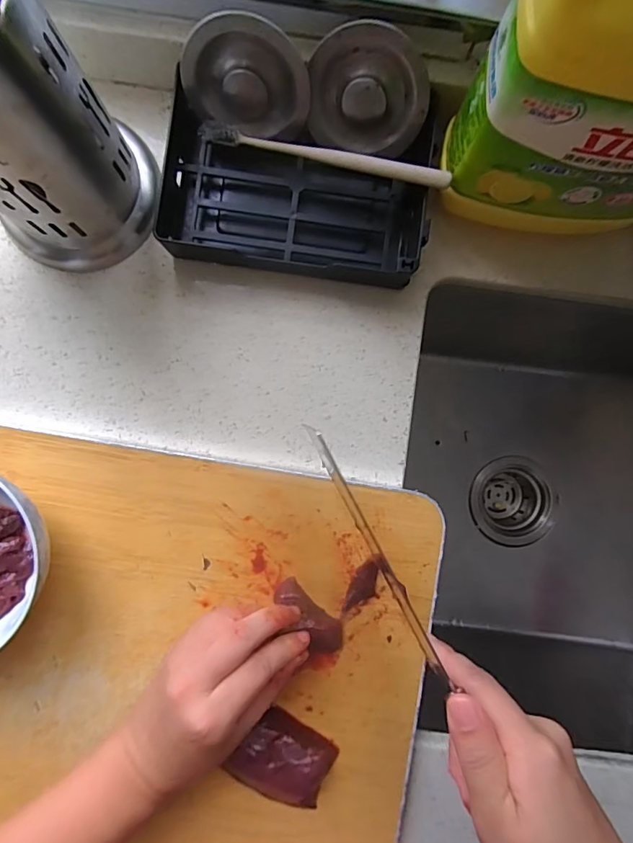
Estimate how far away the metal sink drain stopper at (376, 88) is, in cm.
31.5
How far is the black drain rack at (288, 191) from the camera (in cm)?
34.0
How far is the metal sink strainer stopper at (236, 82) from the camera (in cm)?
31.1
